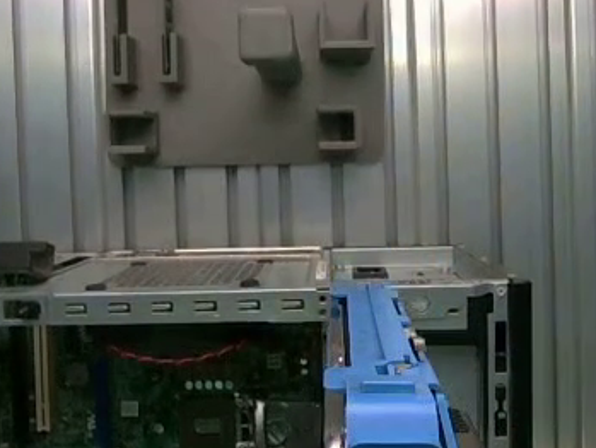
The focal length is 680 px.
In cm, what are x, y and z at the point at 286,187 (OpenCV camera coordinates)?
(-0.9, -2.8, 51.3)

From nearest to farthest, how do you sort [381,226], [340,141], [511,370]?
[511,370] < [340,141] < [381,226]

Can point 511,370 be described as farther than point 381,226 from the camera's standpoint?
No

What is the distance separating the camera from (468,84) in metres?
0.500

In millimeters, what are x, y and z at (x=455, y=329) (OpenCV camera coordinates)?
(80, 53, 342)

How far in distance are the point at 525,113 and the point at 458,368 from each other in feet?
0.756

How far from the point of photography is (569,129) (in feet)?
1.640

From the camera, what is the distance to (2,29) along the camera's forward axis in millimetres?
514

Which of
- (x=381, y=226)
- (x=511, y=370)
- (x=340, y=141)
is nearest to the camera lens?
(x=511, y=370)

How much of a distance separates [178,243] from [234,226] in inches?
1.77

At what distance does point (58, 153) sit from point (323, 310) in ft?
0.916

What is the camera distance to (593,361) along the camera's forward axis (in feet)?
1.678

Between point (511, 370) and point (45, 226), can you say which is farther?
point (45, 226)

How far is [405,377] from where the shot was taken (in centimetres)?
14.9

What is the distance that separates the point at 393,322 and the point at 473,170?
0.333 m

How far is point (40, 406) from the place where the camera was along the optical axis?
0.507 m

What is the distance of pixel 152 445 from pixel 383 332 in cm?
37.8

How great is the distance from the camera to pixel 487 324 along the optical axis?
345 mm

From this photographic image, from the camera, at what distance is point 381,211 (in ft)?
1.675

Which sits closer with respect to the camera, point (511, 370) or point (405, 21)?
point (511, 370)

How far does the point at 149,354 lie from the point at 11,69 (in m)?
0.240

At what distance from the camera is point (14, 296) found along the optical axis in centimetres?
35.3

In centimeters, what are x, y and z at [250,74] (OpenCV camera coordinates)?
(-3.5, -11.2, 50.1)
